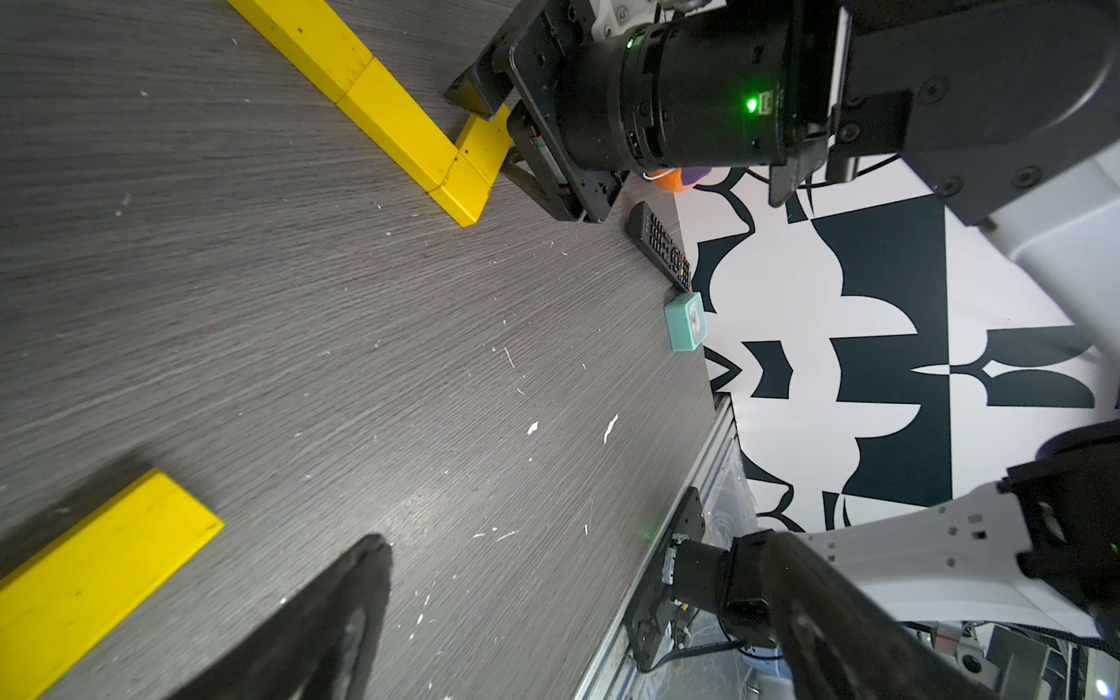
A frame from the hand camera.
The short yellow block at pixel (379, 103) is approximately 3.3 centimetres in width.
Measured point to point, the short yellow block at pixel (379, 103) and the black remote control at pixel (643, 227) are 29.2 centimetres apart.
As for the short yellow block at pixel (379, 103) and the black remote control at pixel (643, 227), the farther away is the black remote control.
